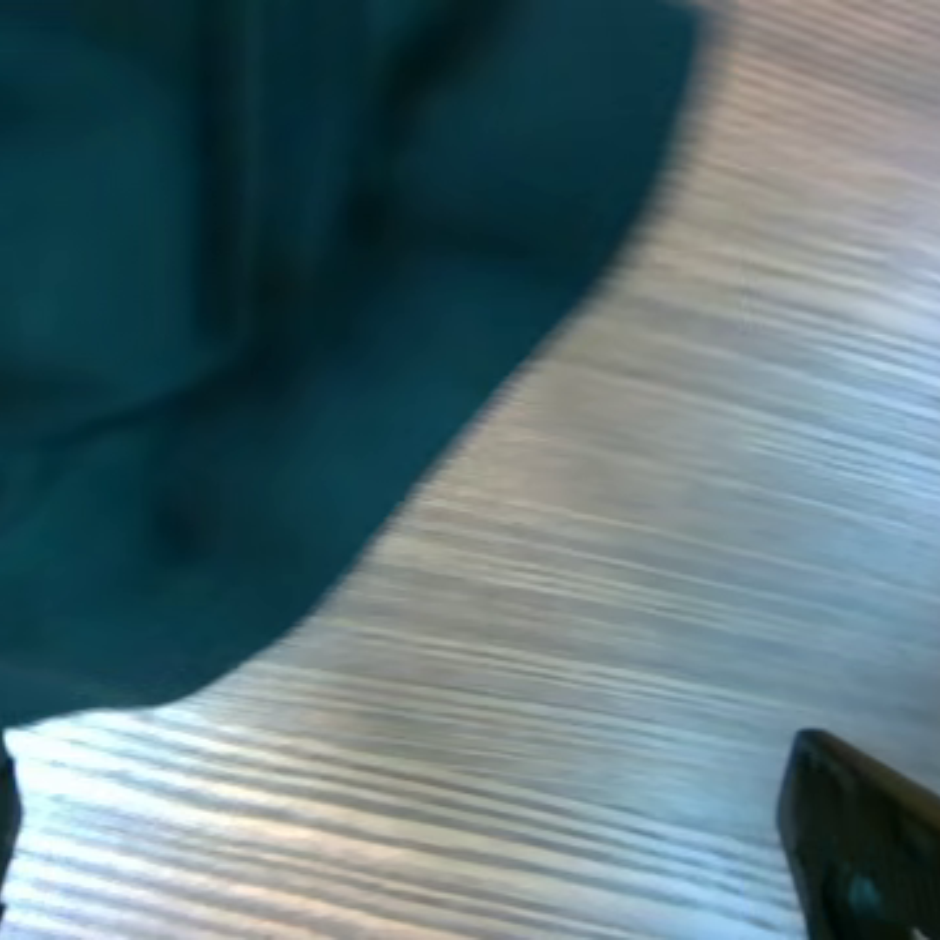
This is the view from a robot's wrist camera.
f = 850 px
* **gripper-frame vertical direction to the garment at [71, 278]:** up
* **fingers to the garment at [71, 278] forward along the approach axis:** 5.3 cm
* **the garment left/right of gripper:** left
